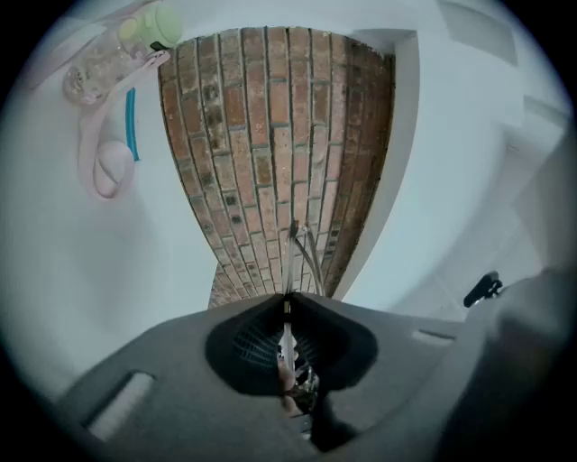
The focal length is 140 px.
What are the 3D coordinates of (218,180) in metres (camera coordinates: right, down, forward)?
(-0.218, -0.158, 0.387)

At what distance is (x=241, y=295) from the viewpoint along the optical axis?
85.4 centimetres

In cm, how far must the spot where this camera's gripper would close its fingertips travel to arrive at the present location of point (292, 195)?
40.1

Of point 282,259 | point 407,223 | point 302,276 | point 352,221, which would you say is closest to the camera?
point 407,223

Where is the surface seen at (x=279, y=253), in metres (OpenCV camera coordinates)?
(-0.043, 0.111, 0.646)

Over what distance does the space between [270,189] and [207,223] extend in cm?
26.9

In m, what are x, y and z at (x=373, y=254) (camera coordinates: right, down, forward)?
(0.377, 0.109, 0.537)

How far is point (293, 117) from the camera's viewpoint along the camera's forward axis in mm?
318

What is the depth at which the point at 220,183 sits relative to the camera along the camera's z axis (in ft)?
1.29

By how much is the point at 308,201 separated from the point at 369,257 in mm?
370

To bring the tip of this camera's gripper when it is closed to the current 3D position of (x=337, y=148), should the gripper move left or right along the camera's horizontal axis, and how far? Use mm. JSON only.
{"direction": "right", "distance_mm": 154}

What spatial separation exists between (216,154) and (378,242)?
64.5cm

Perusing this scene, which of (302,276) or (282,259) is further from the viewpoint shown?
(302,276)

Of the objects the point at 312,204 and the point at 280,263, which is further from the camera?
the point at 280,263

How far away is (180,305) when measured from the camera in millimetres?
298

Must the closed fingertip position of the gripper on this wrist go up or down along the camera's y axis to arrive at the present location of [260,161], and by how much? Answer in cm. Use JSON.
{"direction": "up", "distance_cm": 25.9}

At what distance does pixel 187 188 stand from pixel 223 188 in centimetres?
12.5

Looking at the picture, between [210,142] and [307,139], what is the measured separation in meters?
0.28

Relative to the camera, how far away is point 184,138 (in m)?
0.29

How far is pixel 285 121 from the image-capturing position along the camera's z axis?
12.64 inches

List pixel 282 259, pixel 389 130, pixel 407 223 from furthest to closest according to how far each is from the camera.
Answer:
pixel 282 259 > pixel 407 223 > pixel 389 130

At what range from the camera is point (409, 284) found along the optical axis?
869mm

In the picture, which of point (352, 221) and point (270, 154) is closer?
point (270, 154)

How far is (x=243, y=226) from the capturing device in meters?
0.51

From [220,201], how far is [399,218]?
2.113 feet

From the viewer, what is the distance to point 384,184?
41.0 cm

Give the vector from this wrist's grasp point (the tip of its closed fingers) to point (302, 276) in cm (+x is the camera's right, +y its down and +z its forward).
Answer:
(8.5, 24.5, 73.3)
